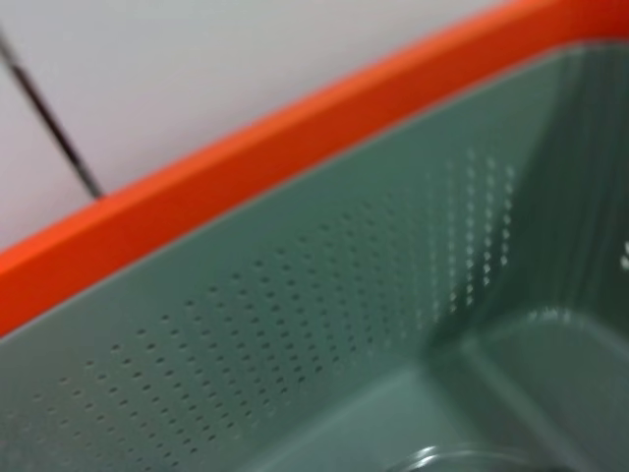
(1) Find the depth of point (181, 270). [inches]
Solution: Approx. 8 inches.
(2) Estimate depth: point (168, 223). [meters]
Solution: Approx. 0.20 meters.
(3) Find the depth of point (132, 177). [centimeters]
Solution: Approx. 21 centimeters.
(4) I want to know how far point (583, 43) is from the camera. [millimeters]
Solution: Approx. 238 millimeters.
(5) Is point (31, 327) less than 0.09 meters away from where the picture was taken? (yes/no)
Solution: No.
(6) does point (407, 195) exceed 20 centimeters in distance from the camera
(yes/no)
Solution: Yes.
